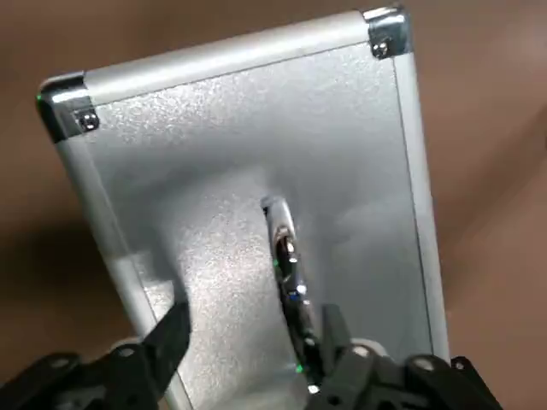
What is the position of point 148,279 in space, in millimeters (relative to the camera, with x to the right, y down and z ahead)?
(-56, 31, 148)

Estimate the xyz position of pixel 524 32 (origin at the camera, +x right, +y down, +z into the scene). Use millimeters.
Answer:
(235, -167, 310)

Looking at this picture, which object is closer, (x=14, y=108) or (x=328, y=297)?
(x=328, y=297)

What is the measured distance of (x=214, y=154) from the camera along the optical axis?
0.136 m

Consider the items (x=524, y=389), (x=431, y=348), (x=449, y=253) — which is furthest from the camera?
(x=524, y=389)

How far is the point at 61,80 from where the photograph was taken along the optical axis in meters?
0.123

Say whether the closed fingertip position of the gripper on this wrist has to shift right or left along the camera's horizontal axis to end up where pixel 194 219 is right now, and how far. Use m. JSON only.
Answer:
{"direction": "left", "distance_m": 0.026}

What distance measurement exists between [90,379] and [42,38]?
262mm

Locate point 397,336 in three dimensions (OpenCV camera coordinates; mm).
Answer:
(65, 67, 174)

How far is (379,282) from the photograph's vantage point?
0.163m

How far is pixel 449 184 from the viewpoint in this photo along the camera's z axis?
33.6 centimetres

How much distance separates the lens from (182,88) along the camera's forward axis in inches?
5.07

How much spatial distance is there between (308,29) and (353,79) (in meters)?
0.027

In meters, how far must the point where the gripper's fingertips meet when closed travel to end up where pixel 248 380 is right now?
0.039

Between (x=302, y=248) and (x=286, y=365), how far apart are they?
0.064m

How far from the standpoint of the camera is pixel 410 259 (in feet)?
0.532

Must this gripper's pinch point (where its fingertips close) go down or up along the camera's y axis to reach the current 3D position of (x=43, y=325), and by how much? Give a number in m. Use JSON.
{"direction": "down", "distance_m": 0.054}

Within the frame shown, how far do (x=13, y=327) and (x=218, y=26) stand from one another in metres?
0.318

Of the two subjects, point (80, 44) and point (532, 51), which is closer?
point (80, 44)

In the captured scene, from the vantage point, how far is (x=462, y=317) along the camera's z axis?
38.1cm

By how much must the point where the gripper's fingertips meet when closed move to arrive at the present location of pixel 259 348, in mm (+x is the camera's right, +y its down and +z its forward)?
(1, 18, 7)

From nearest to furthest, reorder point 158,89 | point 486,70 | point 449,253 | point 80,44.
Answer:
1. point 158,89
2. point 80,44
3. point 486,70
4. point 449,253

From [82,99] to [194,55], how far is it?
4.5 cm

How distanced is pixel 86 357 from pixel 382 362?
31.6 centimetres

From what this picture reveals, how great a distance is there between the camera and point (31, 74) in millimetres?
251

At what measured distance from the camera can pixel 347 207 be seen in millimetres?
150
